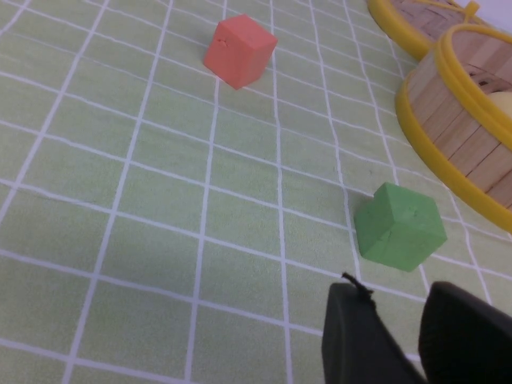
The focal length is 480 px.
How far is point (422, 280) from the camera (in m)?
0.297
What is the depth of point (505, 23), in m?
0.752
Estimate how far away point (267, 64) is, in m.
0.406
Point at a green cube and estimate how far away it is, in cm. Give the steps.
Pixel: (397, 220)
Edges: (356, 213), (443, 242)
Span in pixels = √((443 - 356)² + (242 - 213)²) = 92 px
Actual span ≈ 5.3 cm
Distance from the camera = focal length × actual span / span in pixels = 480 × 5.3 / 92 = 27.7 cm
